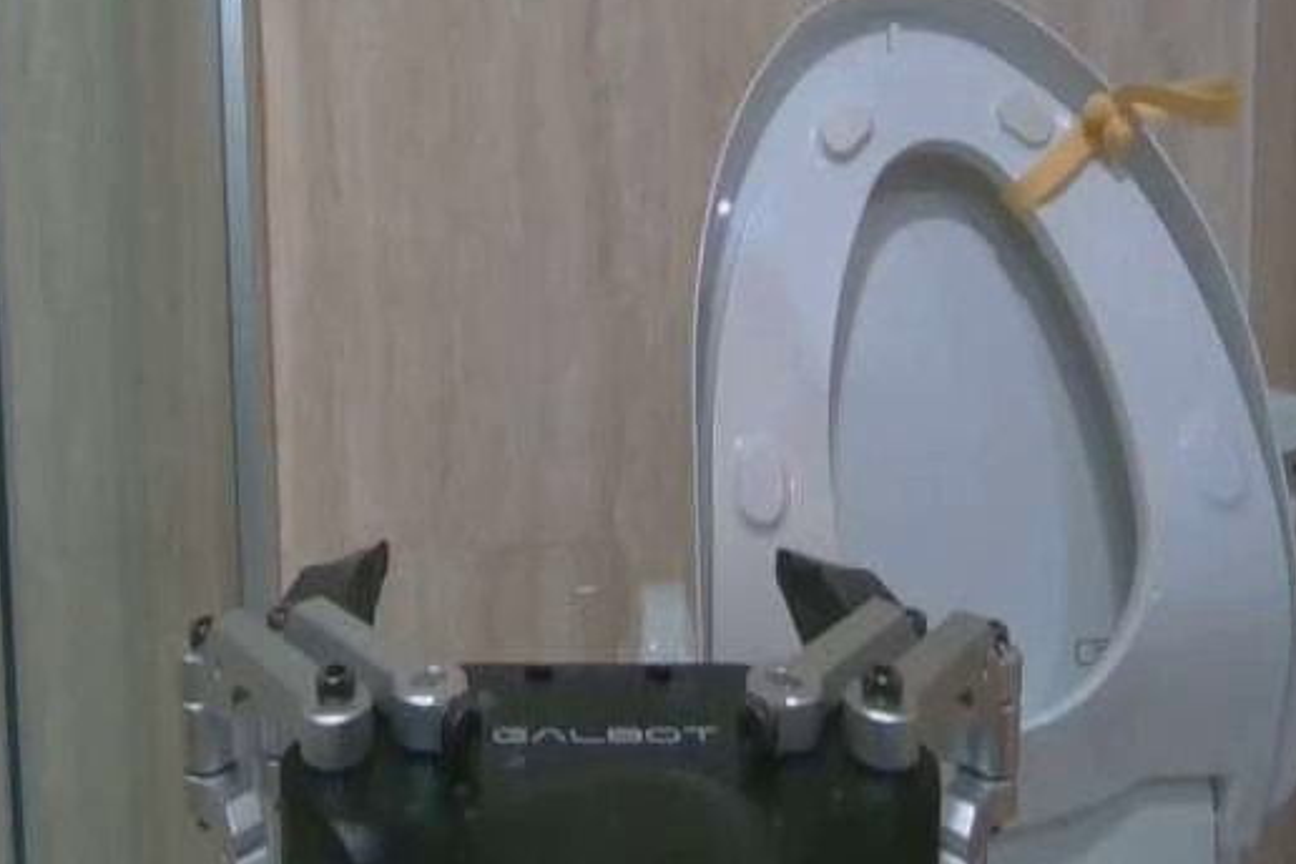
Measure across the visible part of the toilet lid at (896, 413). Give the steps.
True span: about 37.4 cm
Opposite edges: (697, 417), (1264, 408)
Span in the image = sqrt((1264 - 697)^2 + (417 - 408)^2) = 567 px
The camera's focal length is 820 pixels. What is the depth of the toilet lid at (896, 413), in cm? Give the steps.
Distance = focal length * true span / span in the image = 820 * 37.4 / 567 = 54.1 cm
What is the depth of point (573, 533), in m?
0.844
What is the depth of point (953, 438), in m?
0.592
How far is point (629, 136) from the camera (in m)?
0.849
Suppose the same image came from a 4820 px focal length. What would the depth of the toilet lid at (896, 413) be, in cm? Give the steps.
Distance = focal length * true span / span in the image = 4820 * 37.4 / 567 = 317.9 cm
